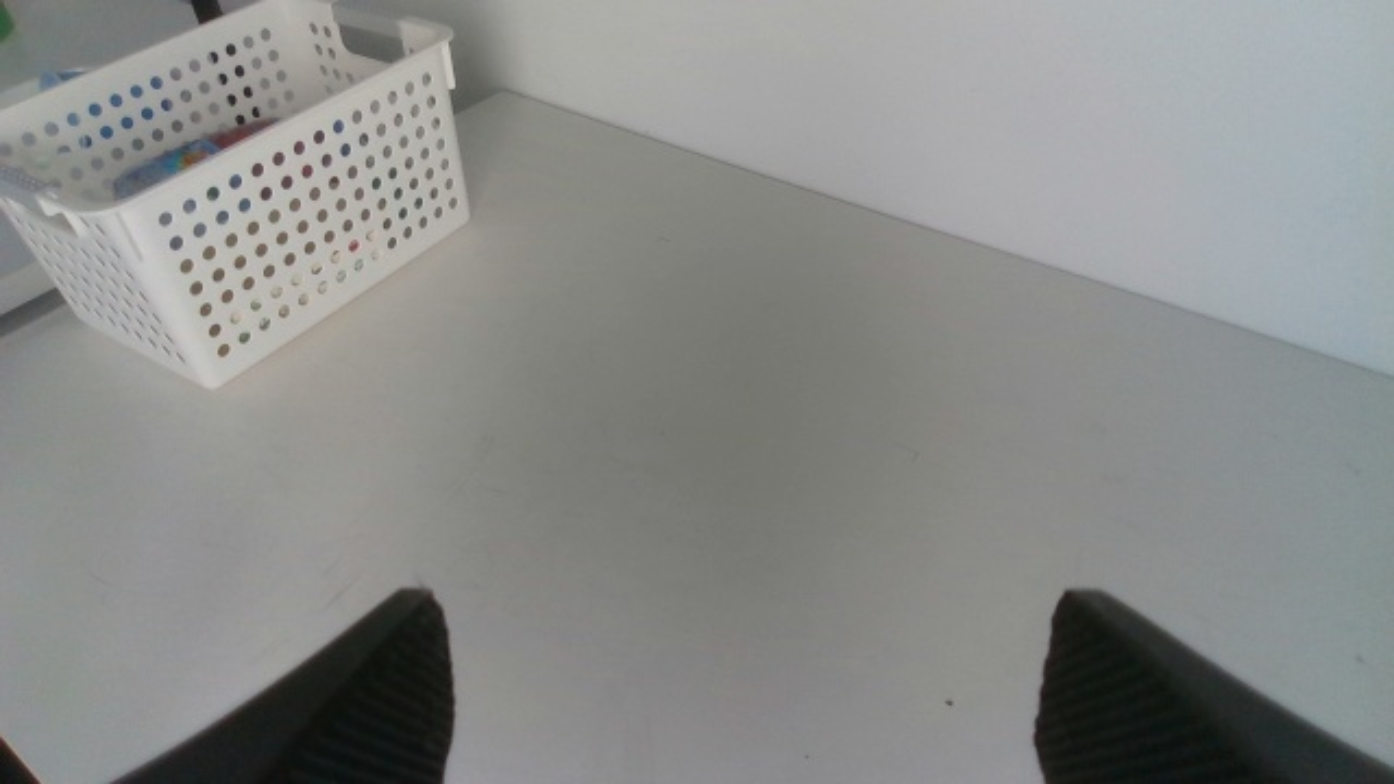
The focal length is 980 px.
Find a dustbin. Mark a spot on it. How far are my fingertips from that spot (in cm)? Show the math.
Where the fingertips would meet: at (744, 662), depth: about 11.9 cm
Dustbin: at (284, 240), depth: about 61.3 cm
Ahead = object depth - fingertip depth = 61.3 - 11.9 = 49.4 cm
Right of the fingertips: about -25.5 cm
Down from the fingertips: about -12.9 cm
Total distance = sqrt(ahead^2 + right^2 + down^2) = sqrt(49.4^2 + (-25.5)^2 + (-12.9)^2) = 57.1 cm
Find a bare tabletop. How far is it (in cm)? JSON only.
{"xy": [739, 373], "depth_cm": 60.9}
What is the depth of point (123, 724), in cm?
44.2
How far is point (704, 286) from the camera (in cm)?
68.3
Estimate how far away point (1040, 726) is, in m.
0.118
